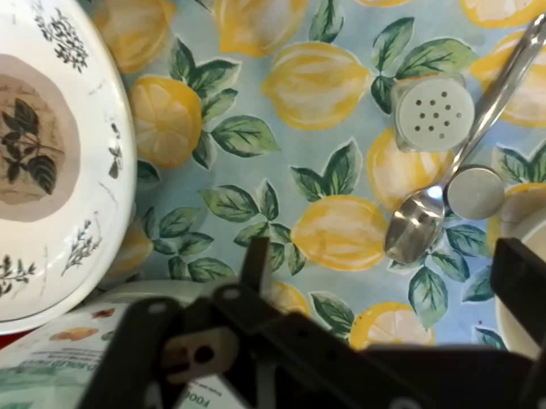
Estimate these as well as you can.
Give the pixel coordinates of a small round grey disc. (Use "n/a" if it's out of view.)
(476, 192)
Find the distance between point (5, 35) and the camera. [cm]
36.8
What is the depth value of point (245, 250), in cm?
37.9
